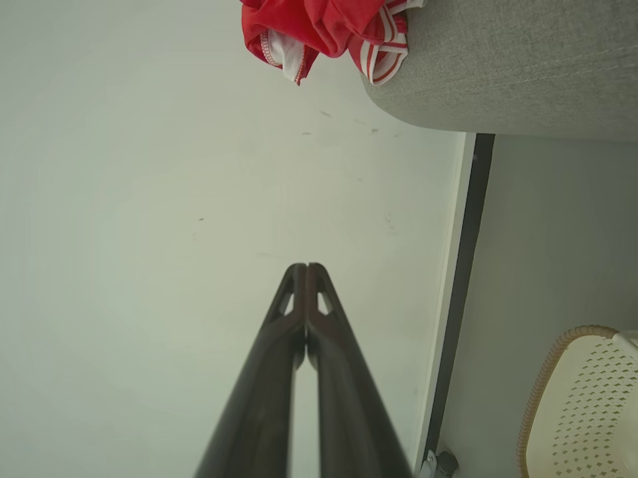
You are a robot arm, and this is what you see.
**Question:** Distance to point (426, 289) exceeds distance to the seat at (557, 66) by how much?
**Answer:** 0.60m

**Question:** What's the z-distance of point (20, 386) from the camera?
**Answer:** 0.69m

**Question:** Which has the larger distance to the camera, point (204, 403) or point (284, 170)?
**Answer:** point (204, 403)

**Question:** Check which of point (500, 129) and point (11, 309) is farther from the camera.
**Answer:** point (11, 309)

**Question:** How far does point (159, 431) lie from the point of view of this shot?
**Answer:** 0.80m

